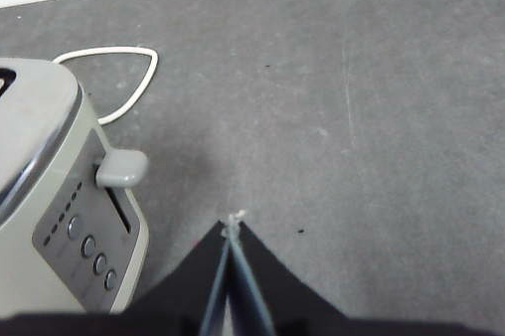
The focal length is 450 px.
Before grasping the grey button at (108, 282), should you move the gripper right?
nope
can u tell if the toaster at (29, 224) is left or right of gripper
left
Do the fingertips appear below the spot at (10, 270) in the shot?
nope
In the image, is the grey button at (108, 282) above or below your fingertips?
below
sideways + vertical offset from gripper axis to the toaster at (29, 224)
103 millimeters to the left; 46 millimeters down
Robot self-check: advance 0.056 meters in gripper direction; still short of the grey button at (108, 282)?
yep
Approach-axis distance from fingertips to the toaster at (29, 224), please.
about 79 millimeters
